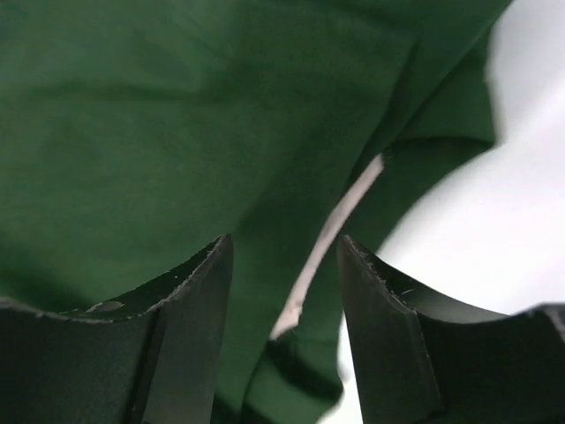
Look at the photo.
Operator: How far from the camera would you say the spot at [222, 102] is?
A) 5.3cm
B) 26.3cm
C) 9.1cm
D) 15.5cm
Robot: D)
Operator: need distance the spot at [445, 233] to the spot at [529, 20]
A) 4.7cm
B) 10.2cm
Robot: B)
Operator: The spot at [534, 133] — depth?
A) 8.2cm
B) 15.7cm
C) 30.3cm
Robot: B)
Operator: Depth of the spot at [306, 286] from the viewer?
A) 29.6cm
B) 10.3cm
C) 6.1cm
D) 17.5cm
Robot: D)
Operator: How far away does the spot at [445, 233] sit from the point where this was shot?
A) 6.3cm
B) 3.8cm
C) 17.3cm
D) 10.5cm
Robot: C)
